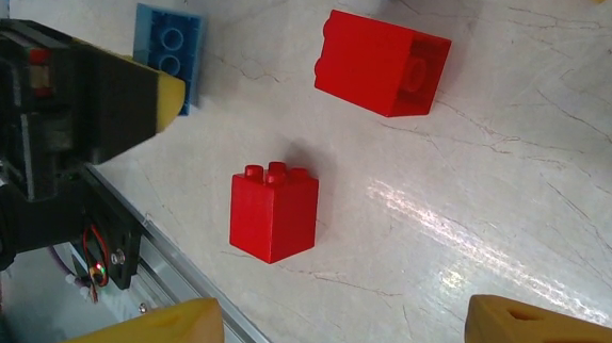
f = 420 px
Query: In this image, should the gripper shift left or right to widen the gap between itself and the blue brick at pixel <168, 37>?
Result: right
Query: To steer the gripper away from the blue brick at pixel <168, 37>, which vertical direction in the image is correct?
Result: down
